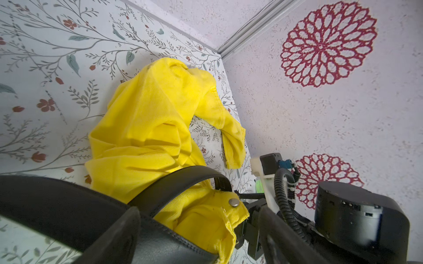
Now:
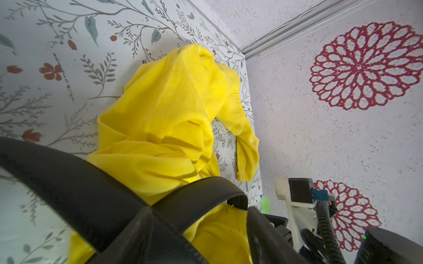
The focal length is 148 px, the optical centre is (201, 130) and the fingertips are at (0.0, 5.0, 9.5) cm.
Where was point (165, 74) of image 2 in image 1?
[139, 89]
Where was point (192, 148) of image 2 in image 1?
[171, 145]
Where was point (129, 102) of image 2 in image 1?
[113, 117]
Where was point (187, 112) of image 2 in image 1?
[160, 116]
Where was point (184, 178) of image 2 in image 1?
[166, 170]
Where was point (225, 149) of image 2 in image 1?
[211, 142]
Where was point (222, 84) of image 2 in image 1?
[194, 87]
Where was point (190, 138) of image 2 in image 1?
[168, 137]
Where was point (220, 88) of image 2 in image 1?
[193, 90]
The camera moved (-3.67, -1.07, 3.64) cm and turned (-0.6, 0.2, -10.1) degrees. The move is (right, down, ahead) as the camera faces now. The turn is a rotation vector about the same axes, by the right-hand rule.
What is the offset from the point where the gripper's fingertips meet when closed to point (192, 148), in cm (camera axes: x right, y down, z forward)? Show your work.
In image 1: (171, 145)
Lens distortion: small
Corrected for the turn = (171, 145) rotated by (0.6, -0.2, 10.1) degrees = (168, 138)
Shift in x = 168 − 192 = -24 px
Pixels from centre = 168 − 201 = -33 px
Depth = (focal length × move right − pixels from centre × move ahead) ÷ shift = (148 × (-3.67) − (-33) × 3.64) ÷ (-24) = (-543.16 − (-120.12)) ÷ (-24) = -423.04 ÷ (-24) = 17.6 cm
Right of the camera ≈ -1.1 cm
Down from the camera ≈ 1.9 cm
From the fingertips = (right, down, depth) − fingertips = (-1.1, 1.9, 17.6) − (0.0, 5.0, 9.5) = (-1.1, -3.1, 8.1) cm
Is that point where the fingertips would close? no
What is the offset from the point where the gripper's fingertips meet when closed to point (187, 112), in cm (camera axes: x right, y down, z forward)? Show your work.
In image 1: (160, 116)
Lens distortion: small
Corrected for the turn = (160, 116) rotated by (0.6, -0.2, 10.1) degrees = (163, 107)
Shift in x = 163 − 187 = -24 px
Pixels from centre = 163 − 201 = -38 px
Depth = (focal length × move right − pixels from centre × move ahead) ÷ shift = (148 × (-3.67) − (-38) × 3.64) ÷ (-24) = (-543.16 − (-138.32)) ÷ (-24) = -404.84 ÷ (-24) = 16.9 cm
Right of the camera = (x − centre x) × depth ÷ focal length = (187 − 201) × 16.9 ÷ 148 = -1.6 cm
Down from the camera = (y − centre y) × depth ÷ focal length = (112 − 130) × 16.9 ÷ 148 = -2.1 cm
From the fingertips = (right, down, depth) − fingertips = (-1.6, -2.1, 16.9) − (0.0, 5.0, 9.5) = (-1.6, -7.1, 7.4) cm
Is that point where the fingertips would close? no
